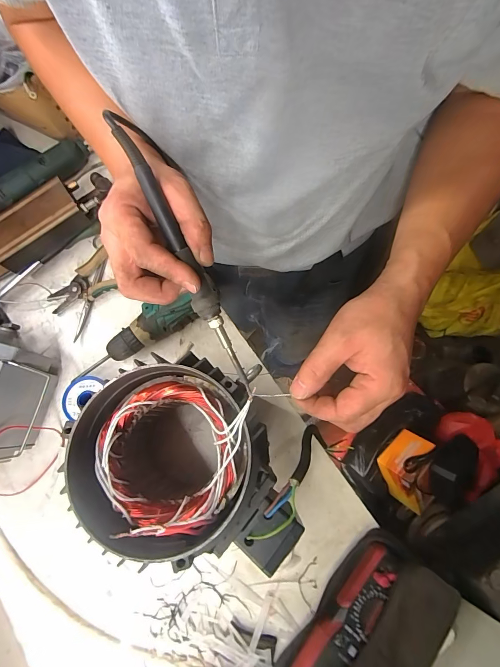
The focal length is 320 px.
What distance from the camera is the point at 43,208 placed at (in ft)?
1.63

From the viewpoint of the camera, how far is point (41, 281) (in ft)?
1.78

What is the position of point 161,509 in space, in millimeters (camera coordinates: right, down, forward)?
(-88, 174, 318)

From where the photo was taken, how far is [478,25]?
20.0cm

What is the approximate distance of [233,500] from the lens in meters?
0.32

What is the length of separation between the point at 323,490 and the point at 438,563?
10.28 inches

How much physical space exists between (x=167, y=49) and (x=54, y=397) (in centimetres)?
46.8

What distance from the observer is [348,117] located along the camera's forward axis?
0.27m

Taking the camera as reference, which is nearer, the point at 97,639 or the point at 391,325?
the point at 391,325

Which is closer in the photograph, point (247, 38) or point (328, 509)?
point (247, 38)

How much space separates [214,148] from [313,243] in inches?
6.11

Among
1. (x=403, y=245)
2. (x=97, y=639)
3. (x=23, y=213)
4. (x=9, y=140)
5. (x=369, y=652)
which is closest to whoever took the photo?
(x=403, y=245)

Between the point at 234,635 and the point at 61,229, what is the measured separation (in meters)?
0.62

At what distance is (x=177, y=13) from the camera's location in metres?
0.18

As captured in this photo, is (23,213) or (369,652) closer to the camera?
(369,652)

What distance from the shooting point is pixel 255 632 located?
41.1 centimetres

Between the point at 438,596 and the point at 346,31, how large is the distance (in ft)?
1.85

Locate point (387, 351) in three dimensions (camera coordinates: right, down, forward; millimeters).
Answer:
(99, 13, 232)

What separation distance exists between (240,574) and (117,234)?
0.45 meters

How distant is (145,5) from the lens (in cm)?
19.2

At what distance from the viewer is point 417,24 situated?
183 millimetres

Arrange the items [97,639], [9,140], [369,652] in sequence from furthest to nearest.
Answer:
[9,140] > [97,639] > [369,652]

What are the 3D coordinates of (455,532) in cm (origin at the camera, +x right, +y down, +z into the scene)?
(36.0, 35.0, 56.6)
